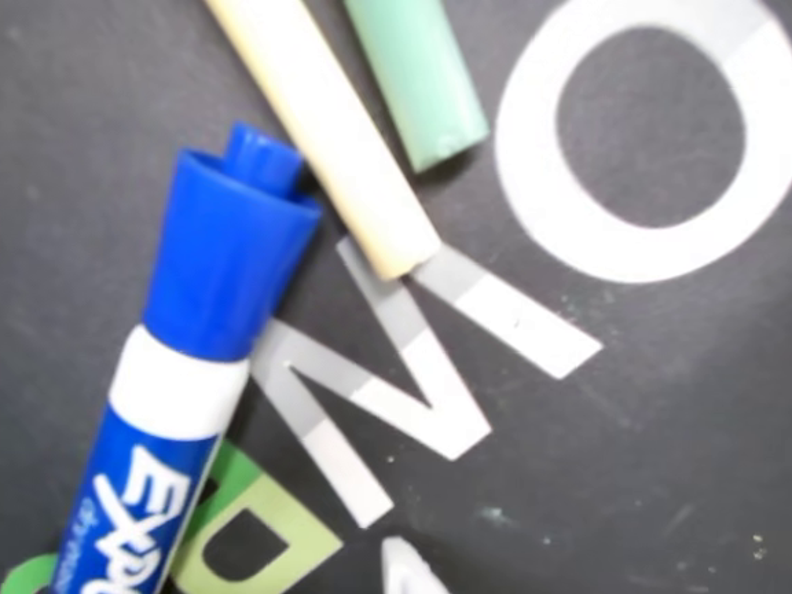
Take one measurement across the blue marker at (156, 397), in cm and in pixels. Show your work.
Physical size ≈ 1.6 cm
Opposite edges: (111, 384), (228, 419)
Apparent size = √((228 − 111)² + (419 − 384)²) = 122 px
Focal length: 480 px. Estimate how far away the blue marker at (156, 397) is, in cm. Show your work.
Distance = focal length × physical size ÷ apparent size = 480 × 1.6 ÷ 122 = 6.3 cm
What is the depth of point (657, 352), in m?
0.072
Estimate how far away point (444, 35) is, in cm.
5.5
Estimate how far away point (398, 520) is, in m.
0.085
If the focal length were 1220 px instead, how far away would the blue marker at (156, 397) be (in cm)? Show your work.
Distance = focal length × physical size ÷ apparent size = 1220 × 1.6 ÷ 122 = 16.0 cm
